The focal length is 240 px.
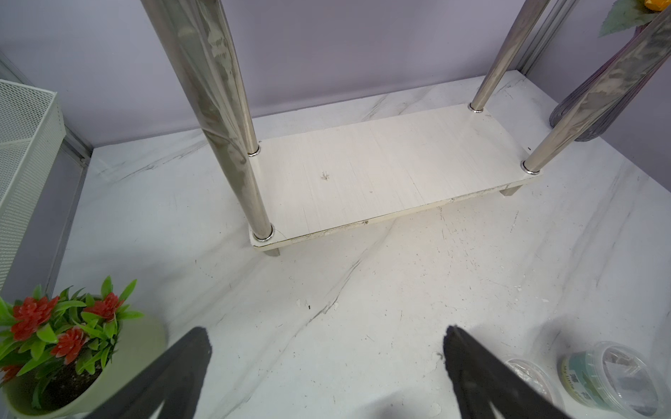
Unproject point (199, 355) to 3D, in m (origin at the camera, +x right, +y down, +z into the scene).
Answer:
(-0.050, 0.050, 0.087)

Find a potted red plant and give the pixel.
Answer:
(59, 346)

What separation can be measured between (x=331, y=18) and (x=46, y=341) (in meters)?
0.593

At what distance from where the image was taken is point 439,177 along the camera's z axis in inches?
15.99

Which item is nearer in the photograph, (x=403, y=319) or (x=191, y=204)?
(x=403, y=319)

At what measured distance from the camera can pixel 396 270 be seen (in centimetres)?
38.8

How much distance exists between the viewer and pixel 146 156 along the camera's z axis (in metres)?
0.485

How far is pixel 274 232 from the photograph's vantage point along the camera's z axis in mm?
338

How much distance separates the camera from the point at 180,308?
343 millimetres

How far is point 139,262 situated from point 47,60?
14.50 inches

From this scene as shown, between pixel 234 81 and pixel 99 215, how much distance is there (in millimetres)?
347

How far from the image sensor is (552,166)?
0.521 metres

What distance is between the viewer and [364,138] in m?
0.445

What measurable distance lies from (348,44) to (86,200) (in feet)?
1.967

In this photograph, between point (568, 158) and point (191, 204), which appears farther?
point (568, 158)

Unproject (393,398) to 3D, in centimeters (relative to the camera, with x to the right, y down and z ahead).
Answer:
(7.1, 21.9, 30.3)

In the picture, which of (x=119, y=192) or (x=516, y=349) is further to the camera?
(x=119, y=192)

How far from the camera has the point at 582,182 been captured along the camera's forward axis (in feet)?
1.641
